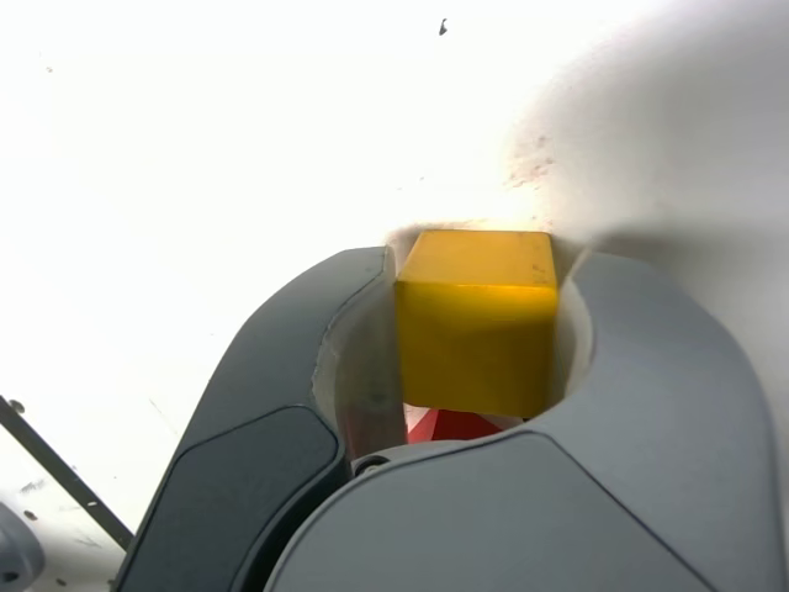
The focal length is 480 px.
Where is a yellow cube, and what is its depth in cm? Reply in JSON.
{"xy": [477, 296], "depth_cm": 11.3}
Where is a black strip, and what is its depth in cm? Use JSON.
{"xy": [86, 496], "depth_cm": 28.0}
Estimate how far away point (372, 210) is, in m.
0.158
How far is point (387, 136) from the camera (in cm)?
14.7
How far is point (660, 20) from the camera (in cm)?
11.8
